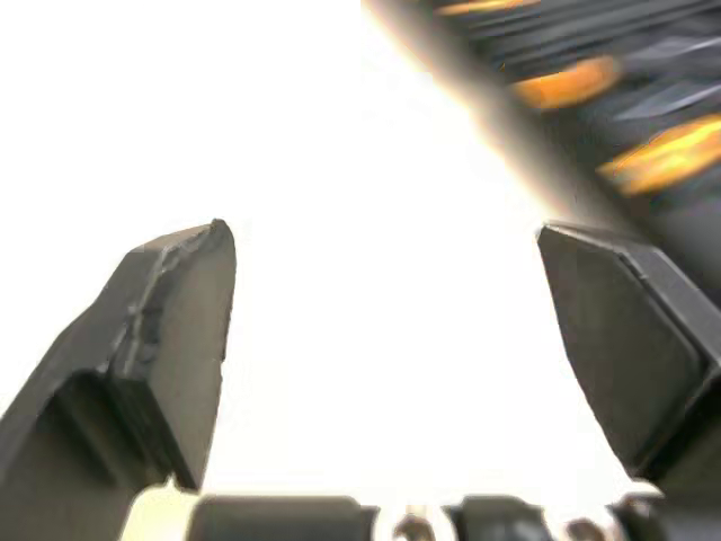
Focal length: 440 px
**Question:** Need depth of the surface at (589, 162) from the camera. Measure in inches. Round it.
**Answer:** 7 in.

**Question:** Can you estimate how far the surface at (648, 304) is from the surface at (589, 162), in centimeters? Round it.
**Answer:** 14 cm.

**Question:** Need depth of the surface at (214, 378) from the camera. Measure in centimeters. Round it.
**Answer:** 8 cm.

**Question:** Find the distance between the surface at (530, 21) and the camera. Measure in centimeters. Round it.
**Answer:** 25 cm.

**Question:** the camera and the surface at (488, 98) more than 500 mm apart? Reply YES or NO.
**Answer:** NO.

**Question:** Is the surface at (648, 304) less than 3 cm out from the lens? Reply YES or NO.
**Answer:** NO.

